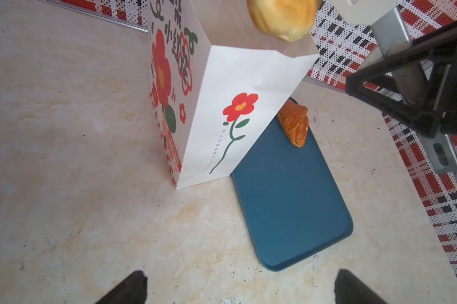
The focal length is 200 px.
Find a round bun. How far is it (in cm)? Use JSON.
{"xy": [283, 18], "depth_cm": 13.9}
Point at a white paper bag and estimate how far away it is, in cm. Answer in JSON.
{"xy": [228, 73], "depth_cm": 15.6}
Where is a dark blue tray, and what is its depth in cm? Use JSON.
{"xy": [297, 215], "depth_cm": 42.3}
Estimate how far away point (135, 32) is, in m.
0.46
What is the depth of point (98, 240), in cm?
28.0
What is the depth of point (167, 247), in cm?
31.1
